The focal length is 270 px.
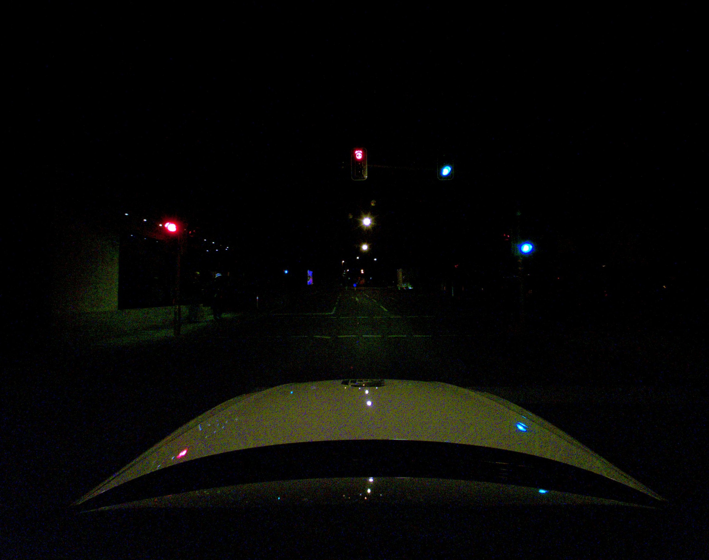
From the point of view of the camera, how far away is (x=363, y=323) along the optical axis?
9465mm

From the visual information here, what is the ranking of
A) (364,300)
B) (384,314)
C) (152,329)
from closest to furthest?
(152,329), (384,314), (364,300)

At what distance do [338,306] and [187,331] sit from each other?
28.7 ft

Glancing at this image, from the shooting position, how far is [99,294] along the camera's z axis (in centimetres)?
683

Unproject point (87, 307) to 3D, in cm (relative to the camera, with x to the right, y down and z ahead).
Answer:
(-668, 70, 652)

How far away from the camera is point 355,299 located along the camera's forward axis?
22176 mm

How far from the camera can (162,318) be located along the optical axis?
8902mm

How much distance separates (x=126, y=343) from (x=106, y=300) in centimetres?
149

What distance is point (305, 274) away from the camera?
6464 centimetres

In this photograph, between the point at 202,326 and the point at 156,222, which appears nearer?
the point at 156,222

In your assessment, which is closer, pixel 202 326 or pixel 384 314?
pixel 202 326

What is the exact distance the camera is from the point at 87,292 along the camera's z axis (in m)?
6.53

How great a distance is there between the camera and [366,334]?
25.0ft

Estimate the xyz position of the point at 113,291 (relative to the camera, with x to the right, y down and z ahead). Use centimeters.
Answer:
(-669, 34, 721)

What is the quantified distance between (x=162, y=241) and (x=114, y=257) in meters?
1.80

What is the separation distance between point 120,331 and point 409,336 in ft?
26.2

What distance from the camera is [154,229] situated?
27.2 feet

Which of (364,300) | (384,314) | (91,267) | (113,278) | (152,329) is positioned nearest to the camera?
(91,267)

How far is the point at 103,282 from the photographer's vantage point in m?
6.94

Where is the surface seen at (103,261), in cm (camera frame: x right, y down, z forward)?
(-668, -44, 693)

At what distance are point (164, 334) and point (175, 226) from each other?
3057 mm

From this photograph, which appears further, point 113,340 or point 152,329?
point 152,329

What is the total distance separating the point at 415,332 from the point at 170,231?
27.2 ft
